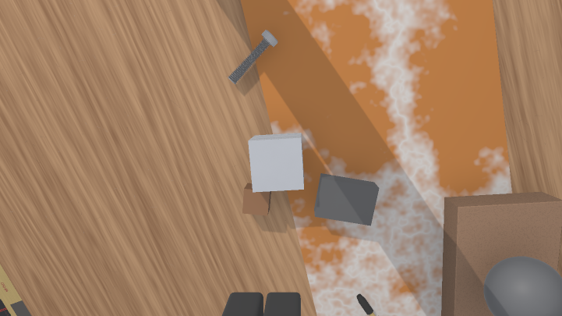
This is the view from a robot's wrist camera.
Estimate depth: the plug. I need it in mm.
I'd say 414 millimeters.
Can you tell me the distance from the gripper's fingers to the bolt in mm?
That's about 288 millimeters.
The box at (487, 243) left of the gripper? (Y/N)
N
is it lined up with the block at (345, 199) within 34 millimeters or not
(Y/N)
N
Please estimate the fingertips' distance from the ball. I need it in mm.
285 millimeters, roughly.
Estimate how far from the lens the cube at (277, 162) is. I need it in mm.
Looks like 338 millimeters.
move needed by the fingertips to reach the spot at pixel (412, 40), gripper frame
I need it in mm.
Move 118 millimeters right, 127 millimeters up and 272 millimeters forward.
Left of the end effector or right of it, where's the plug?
Right, no doubt.
